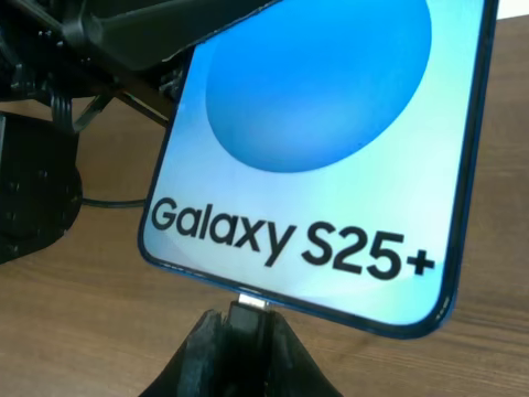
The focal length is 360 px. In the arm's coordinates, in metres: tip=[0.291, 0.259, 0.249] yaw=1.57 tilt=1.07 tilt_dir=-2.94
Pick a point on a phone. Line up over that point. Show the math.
Phone: pixel (306, 208)
Where the gripper would land: (245, 328)
Error right in the picture ≈ 0.024 m
Error up in the picture ≈ 0.015 m
Picture right, in the arm's axes = (cos(yaw), sin(yaw)) = (cos(1.57), sin(1.57)) = (0.001, 1.000)
Picture up, in the arm's axes = (-sin(yaw), cos(yaw)) = (-1.000, 0.001)
Move = error right × picture right + error up × picture up = 0.024 × (0.001, 1.000) + 0.015 × (-1.000, 0.001) = (-0.015, 0.024) m
New position = tip + move = (0.291, 0.259) + (-0.015, 0.024) = (0.276, 0.283) m
Length of the move = √((-0.015)² + 0.024²) = 0.028 m
Lined up to begin with (within 0.02 m)? 0.028 ≥ 0.02, so no
